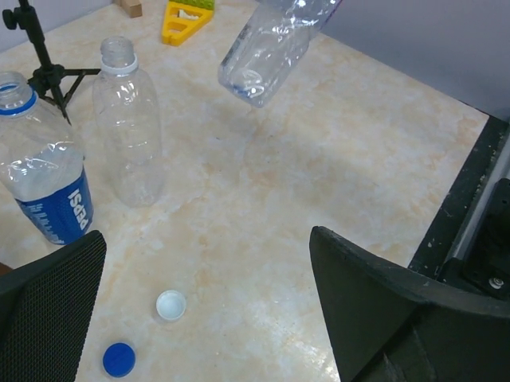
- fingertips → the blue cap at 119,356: 9.6 inches
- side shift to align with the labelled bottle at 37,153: left 4.9 inches
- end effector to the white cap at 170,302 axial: 2.6 inches
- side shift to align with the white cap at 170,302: left 1.6 inches
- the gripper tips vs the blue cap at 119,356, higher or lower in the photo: higher
